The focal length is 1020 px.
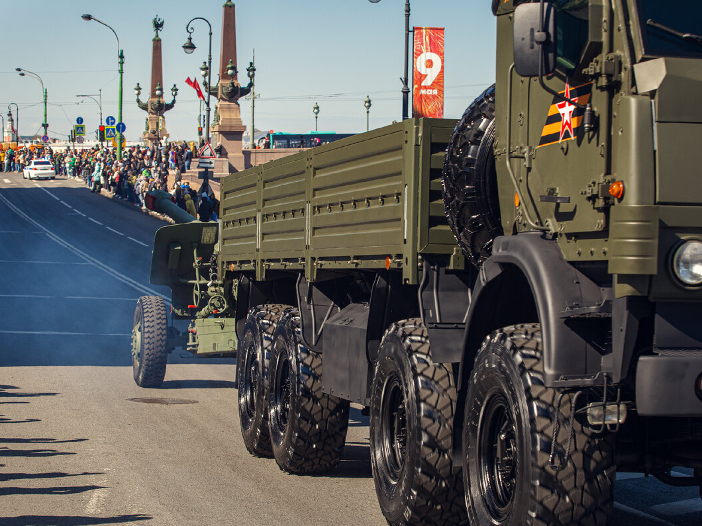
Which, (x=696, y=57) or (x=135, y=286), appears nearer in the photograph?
(x=696, y=57)

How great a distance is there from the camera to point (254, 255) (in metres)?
10.6

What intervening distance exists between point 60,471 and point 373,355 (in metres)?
2.92

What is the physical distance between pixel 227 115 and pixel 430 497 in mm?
50528

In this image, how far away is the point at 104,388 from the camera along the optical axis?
14003 millimetres

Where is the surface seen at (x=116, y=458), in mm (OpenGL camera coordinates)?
(-2065, -1718, -8899)

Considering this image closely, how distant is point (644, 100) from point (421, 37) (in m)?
15.8

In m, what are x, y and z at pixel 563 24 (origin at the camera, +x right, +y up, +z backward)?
(0.98, 1.10, -4.69)

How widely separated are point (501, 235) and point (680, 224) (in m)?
1.62

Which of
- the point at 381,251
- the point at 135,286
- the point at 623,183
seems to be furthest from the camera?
the point at 135,286

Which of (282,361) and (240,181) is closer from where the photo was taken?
(282,361)

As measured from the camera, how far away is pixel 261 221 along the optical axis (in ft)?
33.9

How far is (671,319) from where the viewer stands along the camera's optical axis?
4.18 metres

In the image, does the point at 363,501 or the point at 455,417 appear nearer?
the point at 455,417

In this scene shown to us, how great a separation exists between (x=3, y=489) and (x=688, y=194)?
18.3 ft

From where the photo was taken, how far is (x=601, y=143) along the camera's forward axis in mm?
4455

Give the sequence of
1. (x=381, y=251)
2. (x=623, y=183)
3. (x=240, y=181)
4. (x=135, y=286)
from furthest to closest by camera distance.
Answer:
(x=135, y=286) > (x=240, y=181) > (x=381, y=251) > (x=623, y=183)

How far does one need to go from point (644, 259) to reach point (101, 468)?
5649mm

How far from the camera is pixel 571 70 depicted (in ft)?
15.3

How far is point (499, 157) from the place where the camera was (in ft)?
18.4

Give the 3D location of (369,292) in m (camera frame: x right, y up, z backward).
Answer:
(0.14, -0.23, -7.90)

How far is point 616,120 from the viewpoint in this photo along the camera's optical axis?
4.36 meters

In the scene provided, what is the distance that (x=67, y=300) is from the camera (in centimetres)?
2824
